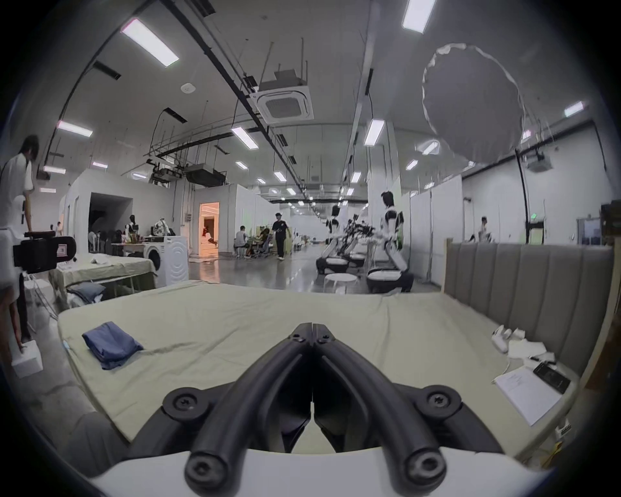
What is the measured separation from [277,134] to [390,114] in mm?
4551

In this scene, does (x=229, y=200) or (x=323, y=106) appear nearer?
(x=323, y=106)

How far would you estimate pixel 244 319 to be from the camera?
0.716 m

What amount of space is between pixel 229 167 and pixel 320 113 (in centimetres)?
520.4

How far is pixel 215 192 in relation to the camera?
7208 mm

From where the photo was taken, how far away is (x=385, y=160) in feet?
19.052

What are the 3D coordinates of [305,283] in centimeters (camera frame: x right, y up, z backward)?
(-8.8, -67.3, -351.8)

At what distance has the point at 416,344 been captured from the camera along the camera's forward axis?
0.503 m

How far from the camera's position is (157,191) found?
5676 millimetres

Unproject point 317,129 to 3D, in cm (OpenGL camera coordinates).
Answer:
(29.5, 472.0, -634.4)

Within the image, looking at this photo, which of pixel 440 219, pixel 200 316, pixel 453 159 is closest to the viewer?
pixel 200 316

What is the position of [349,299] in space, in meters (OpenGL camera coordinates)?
(0.230, -0.301, -1.052)

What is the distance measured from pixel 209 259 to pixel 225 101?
5.638 m

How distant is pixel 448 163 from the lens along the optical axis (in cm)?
663.7

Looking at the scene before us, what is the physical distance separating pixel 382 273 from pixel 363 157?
6.026 meters

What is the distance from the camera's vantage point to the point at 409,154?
6785mm

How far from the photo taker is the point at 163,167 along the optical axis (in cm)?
537.3

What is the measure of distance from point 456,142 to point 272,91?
2884mm

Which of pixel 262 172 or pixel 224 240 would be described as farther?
pixel 262 172

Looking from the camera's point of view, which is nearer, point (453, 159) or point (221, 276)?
point (221, 276)

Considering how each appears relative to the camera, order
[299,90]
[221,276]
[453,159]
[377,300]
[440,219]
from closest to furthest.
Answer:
[377,300] < [299,90] < [440,219] < [221,276] < [453,159]

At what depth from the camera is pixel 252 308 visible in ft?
2.786

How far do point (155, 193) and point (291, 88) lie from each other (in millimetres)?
6894
